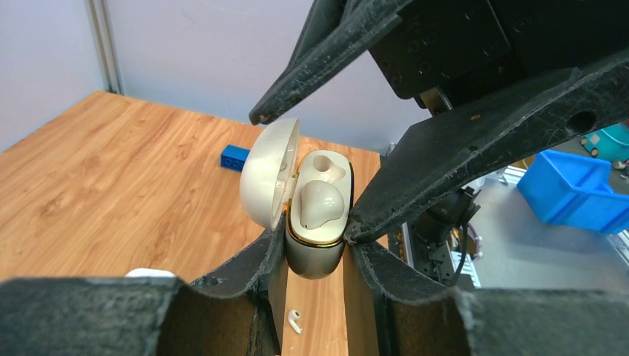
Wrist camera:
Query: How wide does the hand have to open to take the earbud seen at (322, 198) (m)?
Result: Close to 0.014 m.
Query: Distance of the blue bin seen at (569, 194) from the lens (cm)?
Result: 67.3 cm.
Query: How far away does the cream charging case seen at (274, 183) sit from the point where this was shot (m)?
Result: 0.098 m from the camera.
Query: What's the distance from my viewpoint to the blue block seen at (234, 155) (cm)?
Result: The camera is 63.9 cm from the blue block seen at (234, 155).
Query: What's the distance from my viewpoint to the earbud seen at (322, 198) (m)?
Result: I'd say 0.107 m.
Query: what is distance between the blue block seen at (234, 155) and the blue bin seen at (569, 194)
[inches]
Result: They're about 27.7 in apart.
